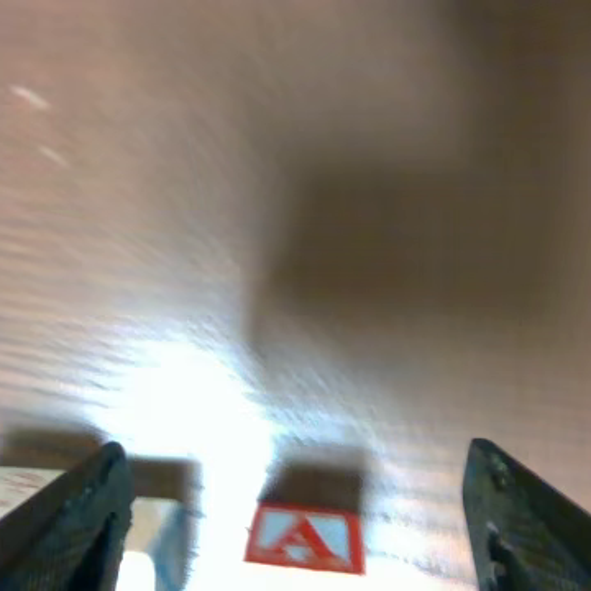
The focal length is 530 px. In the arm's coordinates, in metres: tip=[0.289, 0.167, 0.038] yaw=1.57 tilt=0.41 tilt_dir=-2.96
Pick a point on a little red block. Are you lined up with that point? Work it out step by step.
Little red block: at (301, 536)
Spot straight below the gripper: (301, 414)
Error right in the picture ~ 0.001 m
Error up in the picture ~ -0.028 m
Picture right, in the arm's axes = (cos(yaw), sin(yaw)) = (cos(1.57), sin(1.57)) = (0.001, 1.000)
Picture up, in the arm's axes = (-sin(yaw), cos(yaw)) = (-1.000, 0.001)
Move = error right * picture right + error up * picture up = 0.001 * (0.001, 1.000) + (-0.028) * (-1.000, 0.001) = (0.028, 0.001) m
Target = tip + move = (0.289, 0.167) + (0.028, 0.001) = (0.317, 0.168) m
Distance to move = sqrt(0.028**2 + 0.001**2) = 0.028 m
Lined up (within 0.02 m)? 0.028 >= 0.02, so no
